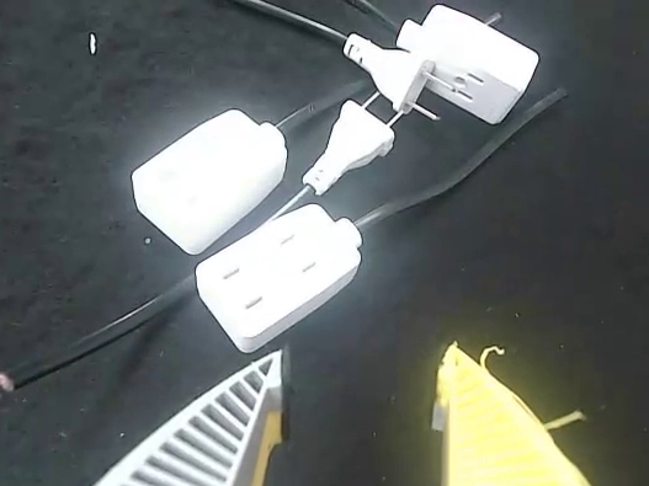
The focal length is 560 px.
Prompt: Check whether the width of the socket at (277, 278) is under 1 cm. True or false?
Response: False.

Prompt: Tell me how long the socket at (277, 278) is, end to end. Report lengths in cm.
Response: Maybe 5.7 cm.

